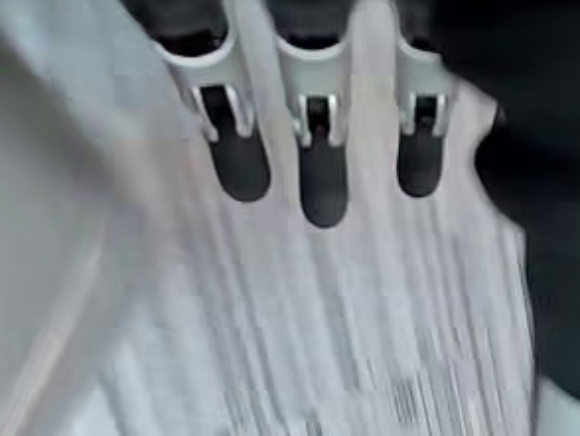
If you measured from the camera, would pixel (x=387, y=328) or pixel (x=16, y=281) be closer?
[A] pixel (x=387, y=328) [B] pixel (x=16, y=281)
[B] pixel (x=16, y=281)
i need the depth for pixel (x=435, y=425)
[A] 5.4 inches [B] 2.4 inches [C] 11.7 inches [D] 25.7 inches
[D] 25.7 inches
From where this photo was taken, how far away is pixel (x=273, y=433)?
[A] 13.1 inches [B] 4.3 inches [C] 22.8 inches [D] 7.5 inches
[C] 22.8 inches
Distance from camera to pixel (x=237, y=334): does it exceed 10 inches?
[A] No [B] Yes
[B] Yes
